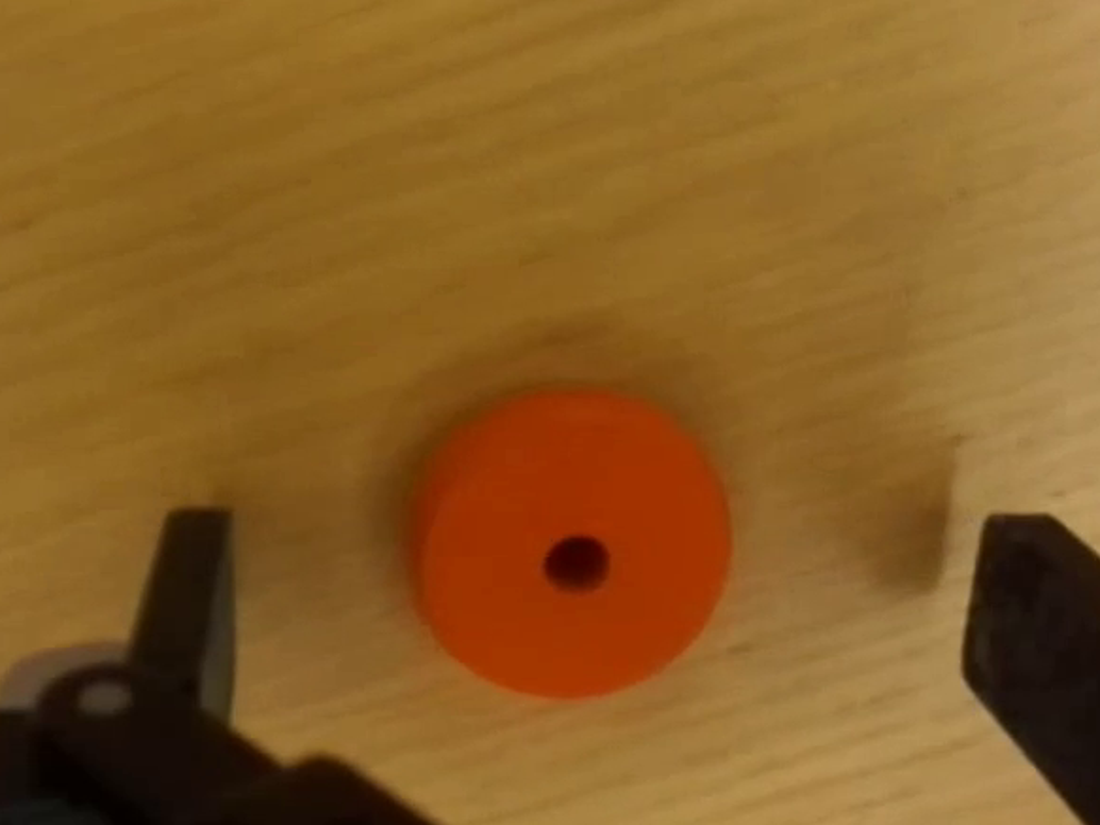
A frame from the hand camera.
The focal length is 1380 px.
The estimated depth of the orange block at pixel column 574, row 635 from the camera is 16 cm.
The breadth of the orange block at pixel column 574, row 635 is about 4 cm.
